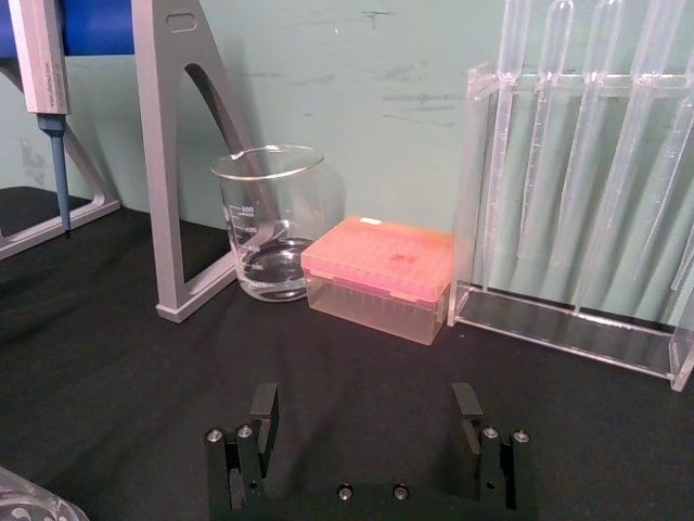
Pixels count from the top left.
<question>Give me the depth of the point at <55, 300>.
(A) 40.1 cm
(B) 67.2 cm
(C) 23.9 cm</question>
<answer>(A)</answer>
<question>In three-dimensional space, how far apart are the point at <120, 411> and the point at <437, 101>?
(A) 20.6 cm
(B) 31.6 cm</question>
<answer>(B)</answer>
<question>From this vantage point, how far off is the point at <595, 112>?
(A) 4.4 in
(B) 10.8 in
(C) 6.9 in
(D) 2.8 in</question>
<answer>(B)</answer>
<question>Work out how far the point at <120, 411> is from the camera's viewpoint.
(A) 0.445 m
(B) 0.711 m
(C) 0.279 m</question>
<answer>(C)</answer>
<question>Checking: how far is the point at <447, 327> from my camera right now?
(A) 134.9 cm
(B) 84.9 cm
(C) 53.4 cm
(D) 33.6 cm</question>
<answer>(D)</answer>
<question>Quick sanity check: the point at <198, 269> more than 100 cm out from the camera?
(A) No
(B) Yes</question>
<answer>(A)</answer>
